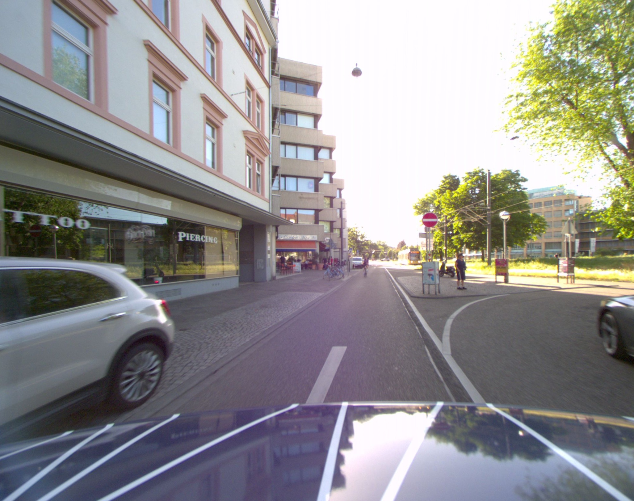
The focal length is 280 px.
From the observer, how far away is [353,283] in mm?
17815

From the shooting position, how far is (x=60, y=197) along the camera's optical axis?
22.1 ft

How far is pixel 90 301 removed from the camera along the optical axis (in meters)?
2.94

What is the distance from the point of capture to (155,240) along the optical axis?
9921mm

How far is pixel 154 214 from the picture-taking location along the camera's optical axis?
9.22 meters

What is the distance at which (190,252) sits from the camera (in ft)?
40.9

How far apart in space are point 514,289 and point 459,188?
3620cm

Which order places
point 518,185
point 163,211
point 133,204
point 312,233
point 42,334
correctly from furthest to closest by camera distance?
1. point 518,185
2. point 312,233
3. point 163,211
4. point 133,204
5. point 42,334

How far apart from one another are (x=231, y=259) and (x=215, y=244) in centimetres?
134

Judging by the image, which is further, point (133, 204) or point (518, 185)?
point (518, 185)

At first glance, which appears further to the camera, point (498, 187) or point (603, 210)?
point (498, 187)

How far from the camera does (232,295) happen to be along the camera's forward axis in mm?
12272

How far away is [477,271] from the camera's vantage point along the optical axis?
25.8 meters

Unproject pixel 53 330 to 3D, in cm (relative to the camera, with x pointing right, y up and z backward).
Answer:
(-235, -73, -278)

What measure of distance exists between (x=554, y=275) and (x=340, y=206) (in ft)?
133

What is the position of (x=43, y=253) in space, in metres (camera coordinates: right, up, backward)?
(-9.62, -0.14, -11.11)

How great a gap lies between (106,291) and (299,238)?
3100cm

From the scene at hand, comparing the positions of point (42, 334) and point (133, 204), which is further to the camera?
point (133, 204)

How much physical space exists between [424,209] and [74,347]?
54.6 meters

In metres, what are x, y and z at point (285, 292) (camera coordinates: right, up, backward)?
(-1.44, -2.03, -13.59)

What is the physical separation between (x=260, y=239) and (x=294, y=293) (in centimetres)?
570

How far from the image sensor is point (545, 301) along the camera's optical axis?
858 cm

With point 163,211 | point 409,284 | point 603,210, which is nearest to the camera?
point 163,211
